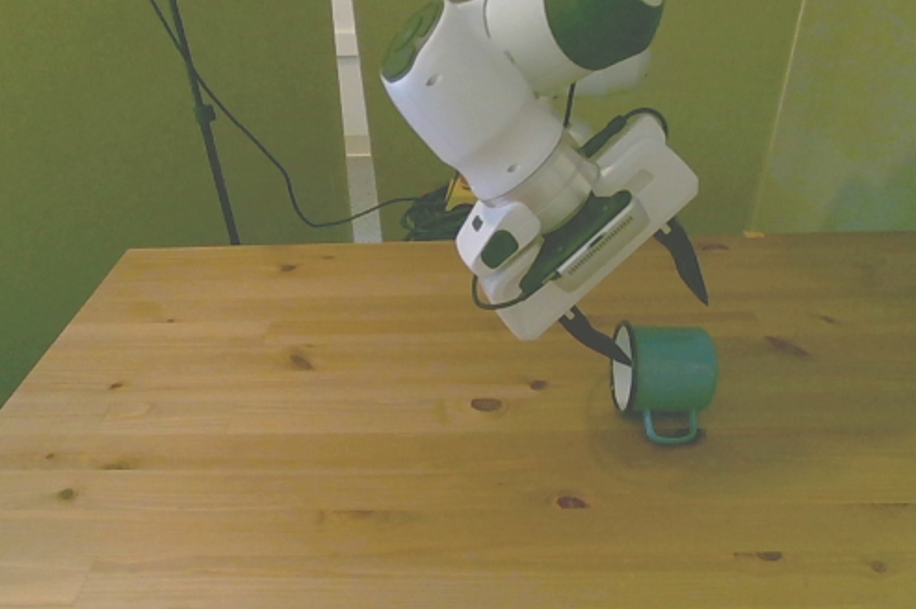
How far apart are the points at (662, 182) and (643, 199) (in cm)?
2.0
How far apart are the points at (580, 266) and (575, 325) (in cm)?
5.9
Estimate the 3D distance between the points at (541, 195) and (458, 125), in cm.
8.3
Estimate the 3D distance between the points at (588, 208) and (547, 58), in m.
0.119
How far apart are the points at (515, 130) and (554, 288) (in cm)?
14.6
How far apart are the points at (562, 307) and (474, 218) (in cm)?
10.6
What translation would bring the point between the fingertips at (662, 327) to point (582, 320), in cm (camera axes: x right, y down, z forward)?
-7.9, -0.8, -3.1
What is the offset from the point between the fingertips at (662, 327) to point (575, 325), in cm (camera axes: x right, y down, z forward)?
-8.5, -0.3, -3.0
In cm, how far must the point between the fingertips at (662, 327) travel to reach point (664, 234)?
9.6
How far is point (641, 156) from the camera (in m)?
0.577
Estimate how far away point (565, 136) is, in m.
0.555
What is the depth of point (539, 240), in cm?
58.9
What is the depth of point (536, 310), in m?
0.616
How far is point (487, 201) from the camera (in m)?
0.567
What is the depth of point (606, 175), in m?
0.578
